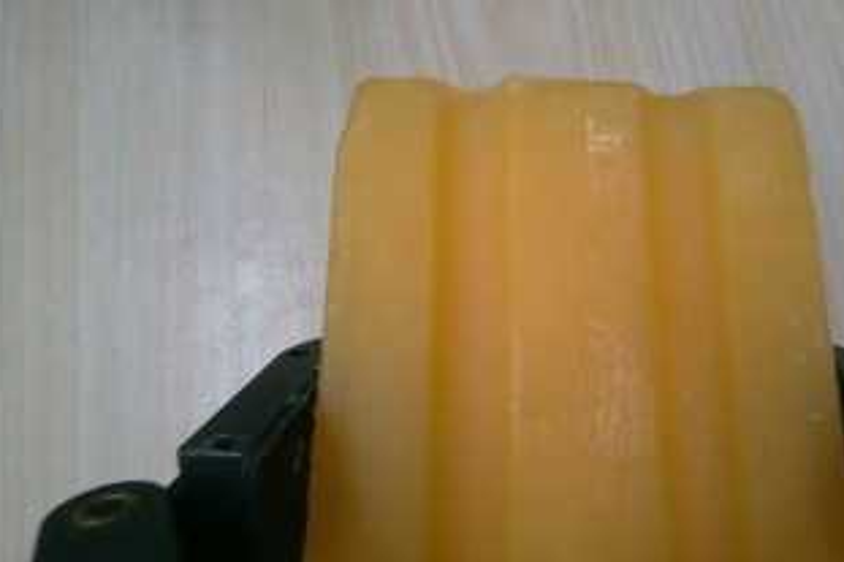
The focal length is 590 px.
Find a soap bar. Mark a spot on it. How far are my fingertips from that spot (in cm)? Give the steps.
Where the fingertips would meet: pixel (558, 359), depth ~ 11.2 cm
Soap bar: pixel (579, 492), depth ~ 7.3 cm
Ahead = object depth - fingertip depth = 7.3 - 11.2 = -3.9 cm
Right of the fingertips ~ 0.0 cm
Down from the fingertips ~ 1.4 cm
Straight-line distance = sqrt(ahead**2 + right**2 + down**2) = sqrt((-3.9)**2 + 0.0**2 + 1.4**2) = 4.1 cm
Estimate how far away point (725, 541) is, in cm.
7.4
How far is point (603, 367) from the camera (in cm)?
7.7
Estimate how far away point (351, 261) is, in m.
0.080
